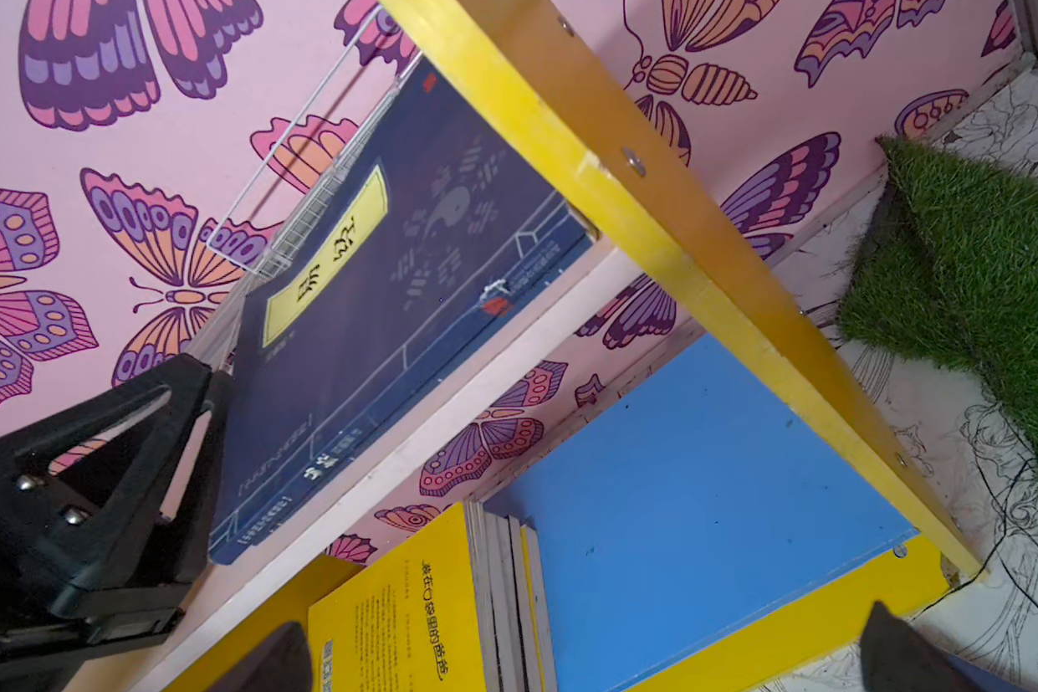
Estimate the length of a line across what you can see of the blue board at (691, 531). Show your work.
Physical span ≈ 19.7 cm
Edges: (622, 399), (742, 627)
Span in pixels = √((742 - 622)² + (627 - 399)²) = 258 px
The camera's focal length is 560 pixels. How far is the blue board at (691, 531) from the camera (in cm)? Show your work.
Depth = focal length × physical span / span in pixels = 560 × 19.7 / 258 = 42.8 cm
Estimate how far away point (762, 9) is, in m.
0.497
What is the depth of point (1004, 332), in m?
0.399
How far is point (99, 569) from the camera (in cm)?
18.7
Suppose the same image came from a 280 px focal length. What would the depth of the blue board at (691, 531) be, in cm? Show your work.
Depth = focal length × physical span / span in pixels = 280 × 19.7 / 258 = 21.4 cm
